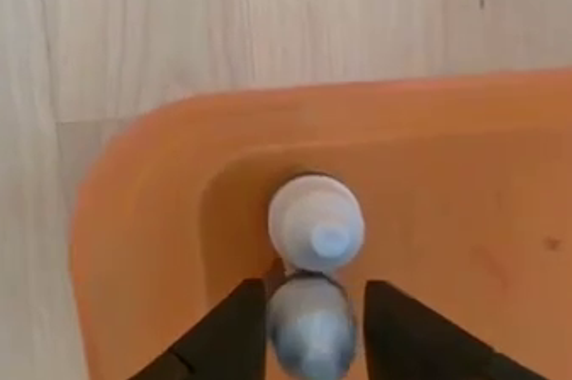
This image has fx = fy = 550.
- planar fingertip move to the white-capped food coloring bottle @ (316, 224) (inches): left by 0.0 and up by 0.7
